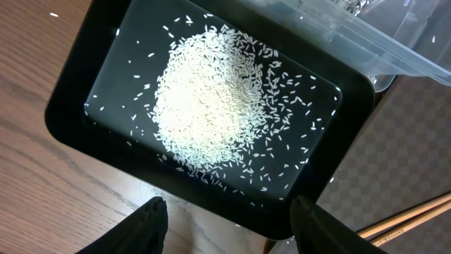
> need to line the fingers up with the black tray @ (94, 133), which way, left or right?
Easy: left.
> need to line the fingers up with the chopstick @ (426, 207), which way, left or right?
Easy: right.
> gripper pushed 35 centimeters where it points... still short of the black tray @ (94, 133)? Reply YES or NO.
NO.
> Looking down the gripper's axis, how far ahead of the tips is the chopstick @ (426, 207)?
Estimated 14.3 centimeters.
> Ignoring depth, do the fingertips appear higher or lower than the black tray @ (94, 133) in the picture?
The fingertips are lower in the picture.
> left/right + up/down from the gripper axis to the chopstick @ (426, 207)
The gripper should go 25.3 centimeters right and 14.4 centimeters down.
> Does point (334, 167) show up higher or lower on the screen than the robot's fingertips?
Point (334, 167) is higher in the image.
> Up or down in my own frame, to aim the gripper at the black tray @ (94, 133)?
It's down.
